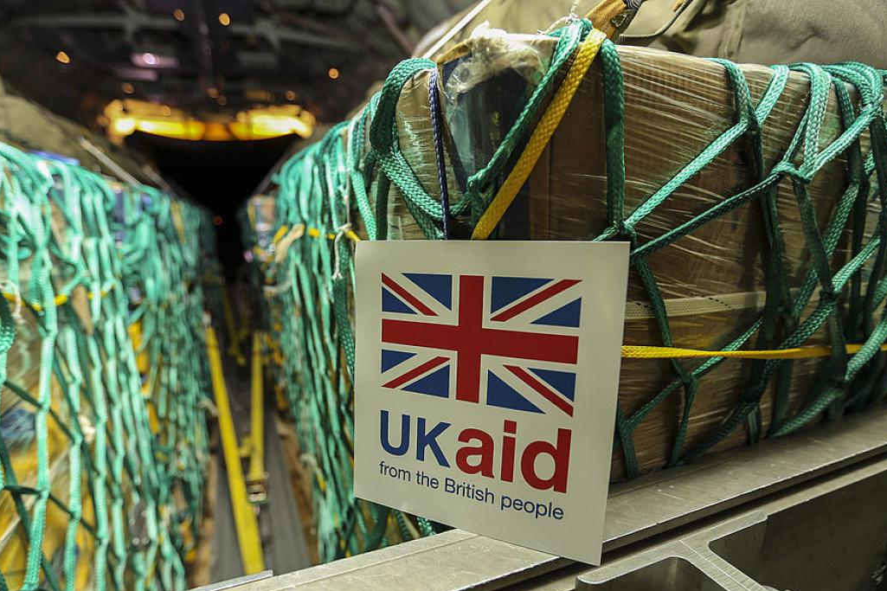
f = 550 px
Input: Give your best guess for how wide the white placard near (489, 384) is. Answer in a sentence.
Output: The true width of the white placard near (489, 384) is 26.8 cm.
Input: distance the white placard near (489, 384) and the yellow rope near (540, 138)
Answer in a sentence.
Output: As the crow flies, the white placard near (489, 384) to the yellow rope near (540, 138) is 23.9 cm.
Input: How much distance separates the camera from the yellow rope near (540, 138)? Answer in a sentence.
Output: The camera is separated from the yellow rope near (540, 138) by 48.4 cm.
